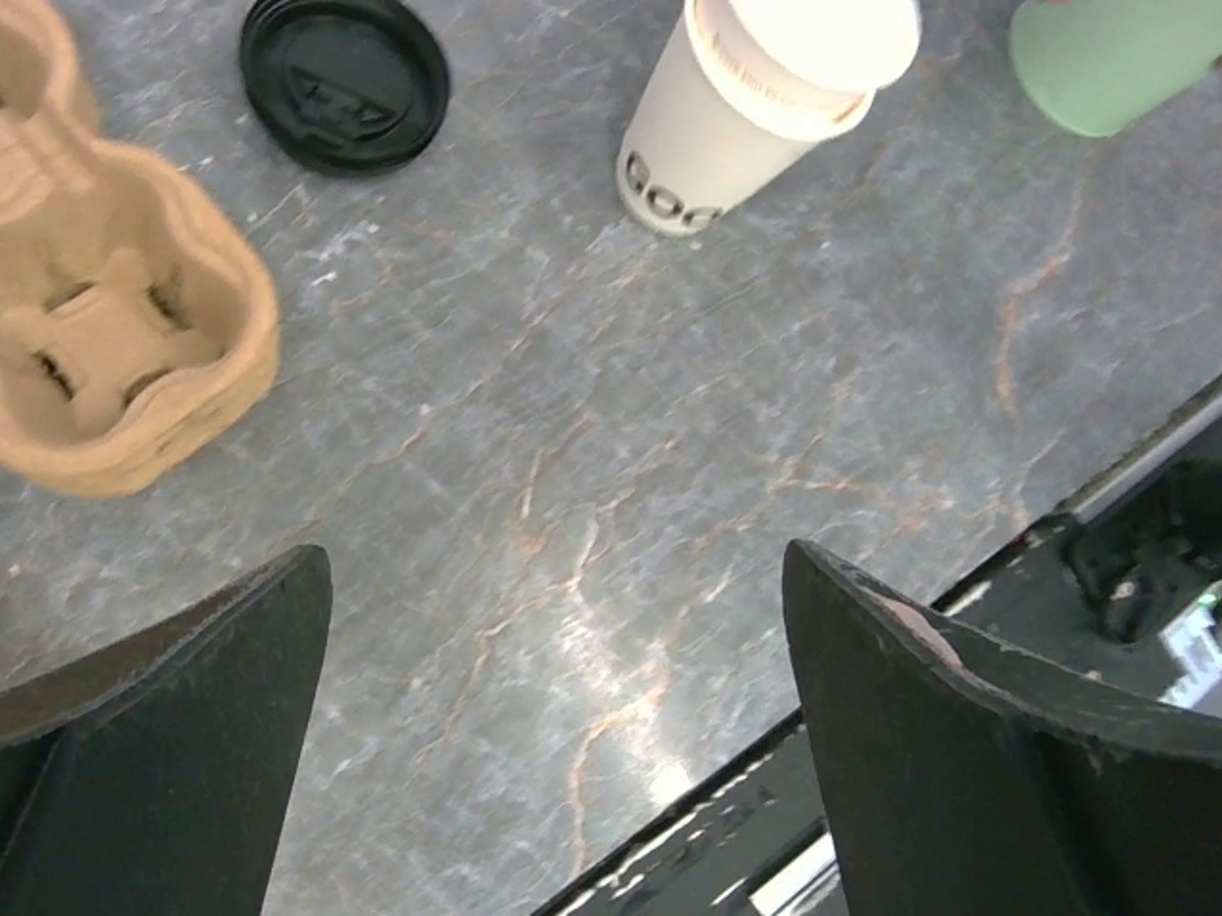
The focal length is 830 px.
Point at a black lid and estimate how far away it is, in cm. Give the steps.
Location: (345, 69)
Opposite edges: (245, 87), (448, 87)
Apparent size = 448 − 245 = 203 px
Physical size ≈ 9.0 cm
Depth = focal length × physical size ÷ apparent size = 830 × 9.0 ÷ 203 = 36.8 cm
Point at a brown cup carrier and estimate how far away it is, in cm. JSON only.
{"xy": [75, 293], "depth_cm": 30.9}
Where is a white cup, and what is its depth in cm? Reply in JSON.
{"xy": [773, 69], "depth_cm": 30.4}
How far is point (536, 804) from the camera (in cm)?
36.0
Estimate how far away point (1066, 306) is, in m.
0.50
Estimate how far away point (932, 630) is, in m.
0.10
